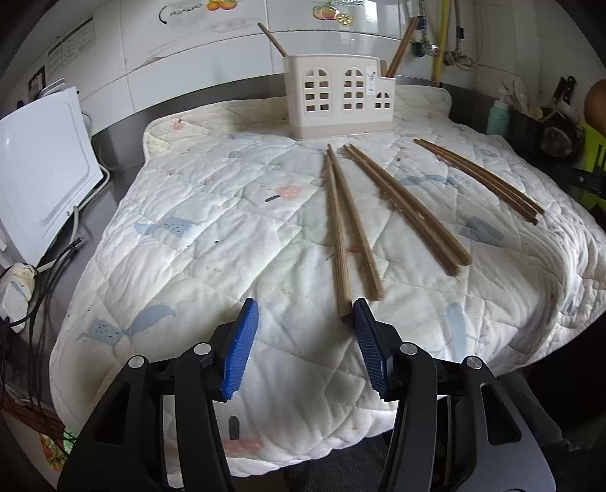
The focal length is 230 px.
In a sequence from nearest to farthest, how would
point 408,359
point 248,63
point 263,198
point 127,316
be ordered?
point 408,359 → point 127,316 → point 263,198 → point 248,63

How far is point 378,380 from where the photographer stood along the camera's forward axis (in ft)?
0.226

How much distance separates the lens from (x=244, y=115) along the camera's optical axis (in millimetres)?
428

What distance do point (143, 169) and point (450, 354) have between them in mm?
514

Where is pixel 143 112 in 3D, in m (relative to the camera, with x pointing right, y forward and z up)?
(-0.362, 0.364, 0.295)

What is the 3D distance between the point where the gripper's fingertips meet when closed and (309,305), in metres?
0.003

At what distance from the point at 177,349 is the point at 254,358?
0.047 meters

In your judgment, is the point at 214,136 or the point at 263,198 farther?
the point at 214,136

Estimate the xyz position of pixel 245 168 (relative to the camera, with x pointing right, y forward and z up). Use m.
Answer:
(-0.076, 0.279, 0.096)

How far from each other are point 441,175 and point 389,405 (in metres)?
0.260

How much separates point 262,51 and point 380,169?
39.6cm

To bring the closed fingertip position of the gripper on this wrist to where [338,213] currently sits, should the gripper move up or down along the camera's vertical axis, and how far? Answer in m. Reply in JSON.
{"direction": "up", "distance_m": 0.061}

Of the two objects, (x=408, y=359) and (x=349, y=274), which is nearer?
(x=408, y=359)

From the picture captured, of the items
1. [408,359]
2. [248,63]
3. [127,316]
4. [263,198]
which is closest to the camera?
[408,359]

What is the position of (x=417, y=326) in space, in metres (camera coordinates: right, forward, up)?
(0.063, 0.114, -0.046)

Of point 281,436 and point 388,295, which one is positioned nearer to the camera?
point 281,436

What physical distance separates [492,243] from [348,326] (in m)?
0.150

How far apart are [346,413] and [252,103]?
507mm

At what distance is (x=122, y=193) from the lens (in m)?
0.318

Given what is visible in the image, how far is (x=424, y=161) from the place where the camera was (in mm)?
273

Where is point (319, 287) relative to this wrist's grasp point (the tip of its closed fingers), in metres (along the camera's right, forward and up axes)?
(0.008, 0.010, 0.009)

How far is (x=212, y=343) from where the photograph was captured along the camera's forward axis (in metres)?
0.081

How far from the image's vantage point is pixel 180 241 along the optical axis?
18.1 cm

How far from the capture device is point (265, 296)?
0.139 metres

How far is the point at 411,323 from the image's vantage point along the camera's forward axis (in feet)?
0.382

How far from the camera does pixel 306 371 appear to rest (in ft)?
0.341

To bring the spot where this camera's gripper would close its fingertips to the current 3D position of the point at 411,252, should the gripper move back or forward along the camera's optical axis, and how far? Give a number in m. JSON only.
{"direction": "forward", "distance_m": 0.027}
